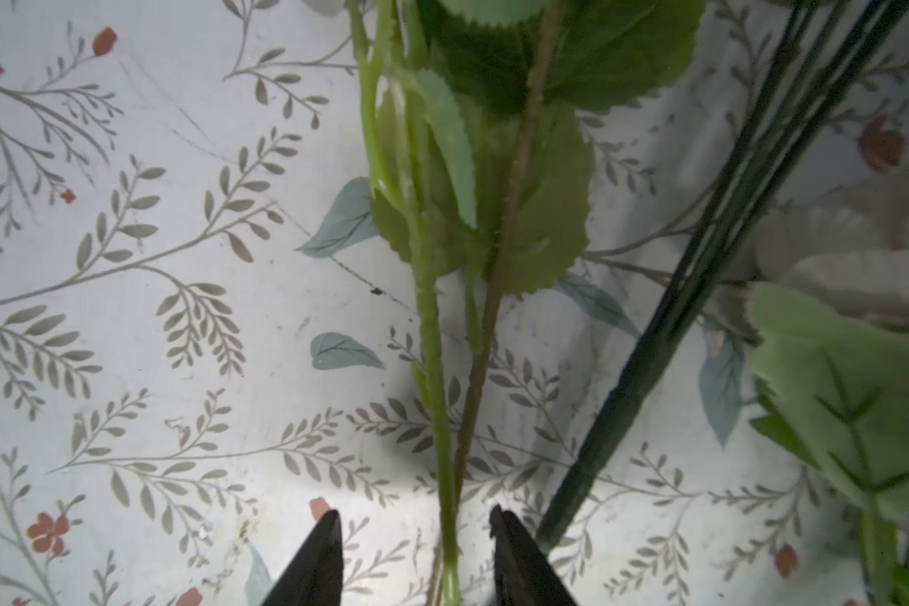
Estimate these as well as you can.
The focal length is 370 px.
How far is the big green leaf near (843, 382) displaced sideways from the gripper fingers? right 10.4 centimeters
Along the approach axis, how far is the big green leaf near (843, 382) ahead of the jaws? 1.1 centimeters
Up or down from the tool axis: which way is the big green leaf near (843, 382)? up
